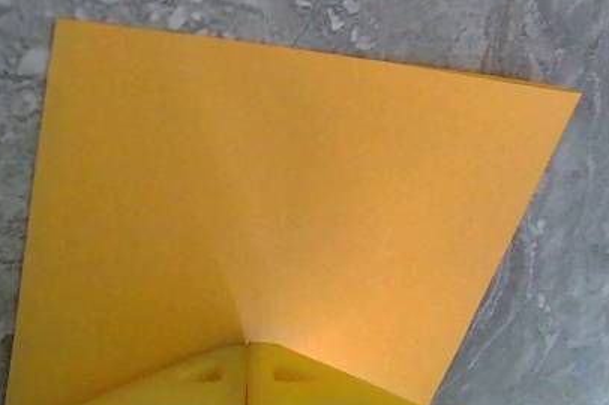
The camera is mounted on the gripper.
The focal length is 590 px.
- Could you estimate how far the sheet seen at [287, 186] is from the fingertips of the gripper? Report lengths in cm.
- 3.4 cm
